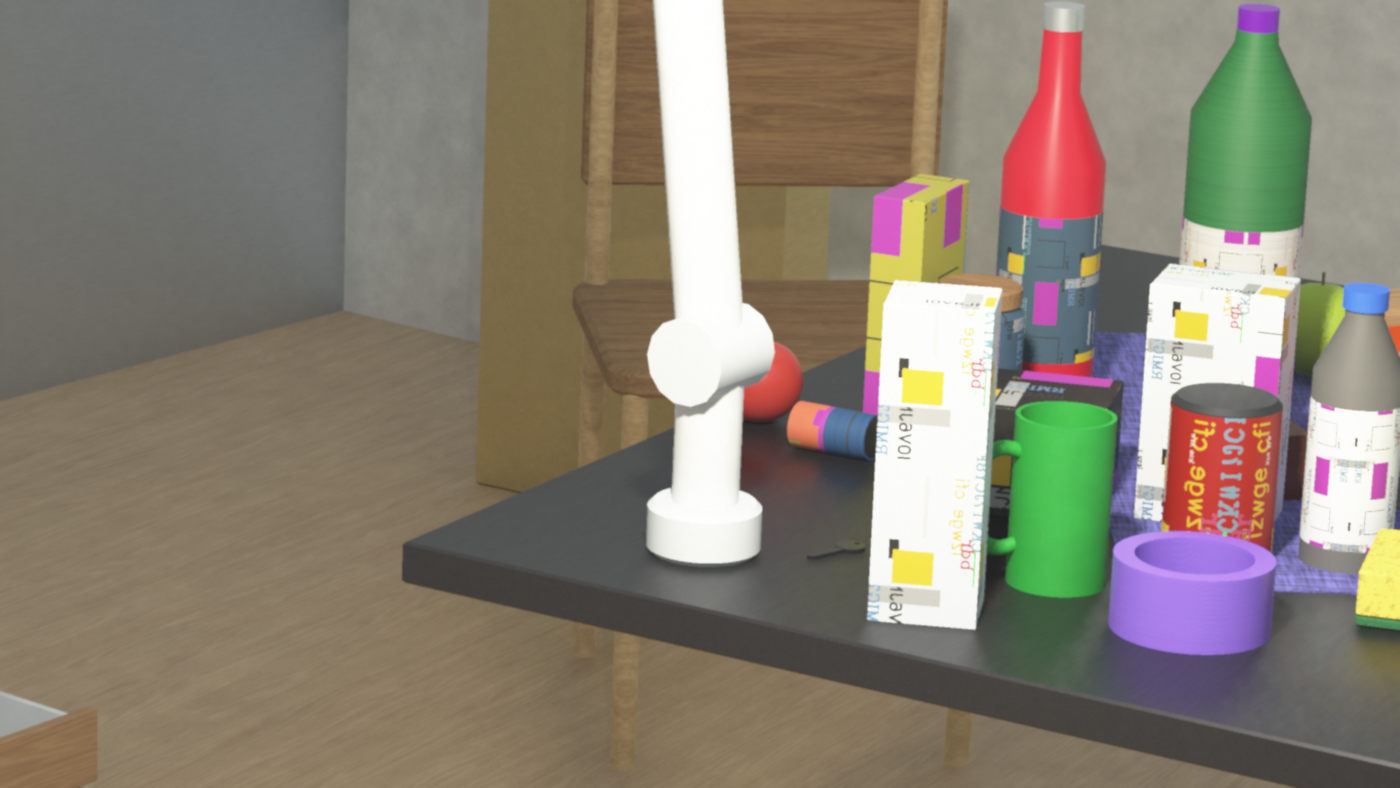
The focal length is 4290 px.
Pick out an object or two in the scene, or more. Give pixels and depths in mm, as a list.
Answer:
- battery [833, 430]: 3038 mm
- can [1222, 461]: 2803 mm

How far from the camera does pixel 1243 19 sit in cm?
308.3

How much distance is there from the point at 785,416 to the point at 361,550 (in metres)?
2.41

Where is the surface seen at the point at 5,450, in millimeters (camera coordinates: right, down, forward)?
(-949, 77, 5864)

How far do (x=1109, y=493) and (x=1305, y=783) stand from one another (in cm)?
30.8

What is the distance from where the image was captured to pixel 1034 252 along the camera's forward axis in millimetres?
3138

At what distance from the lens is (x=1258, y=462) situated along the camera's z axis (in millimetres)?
2809

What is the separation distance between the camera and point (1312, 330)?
3.27m

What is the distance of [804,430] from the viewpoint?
3.05m

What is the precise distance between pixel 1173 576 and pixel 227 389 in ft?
12.08

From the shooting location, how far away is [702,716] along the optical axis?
16.236 feet

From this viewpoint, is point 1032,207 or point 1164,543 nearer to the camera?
point 1164,543

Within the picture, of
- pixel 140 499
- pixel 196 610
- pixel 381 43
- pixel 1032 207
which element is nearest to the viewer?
pixel 1032 207

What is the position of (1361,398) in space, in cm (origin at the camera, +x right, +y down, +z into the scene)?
(43.1, 0.3, 279.8)

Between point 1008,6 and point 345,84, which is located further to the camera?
point 345,84

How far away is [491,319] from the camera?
18.783ft

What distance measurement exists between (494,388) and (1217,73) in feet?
8.98

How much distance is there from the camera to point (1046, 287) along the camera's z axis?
10.311 feet
